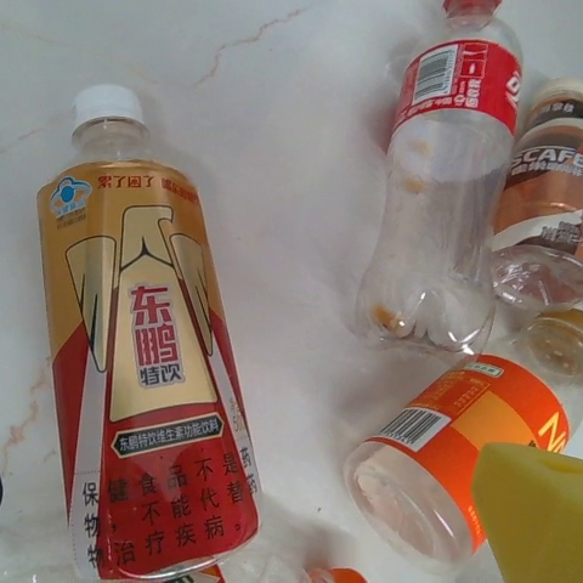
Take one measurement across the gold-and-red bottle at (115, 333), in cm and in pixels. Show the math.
Real size ≈ 6.1 cm
Endpoints: (50, 341), (224, 321)
Apparent size = sqrt((224 - 50)^2 + (341 - 321)^2) = 175 px
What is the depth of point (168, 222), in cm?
17.1
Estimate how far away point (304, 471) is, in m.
0.23
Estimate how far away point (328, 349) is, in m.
0.24
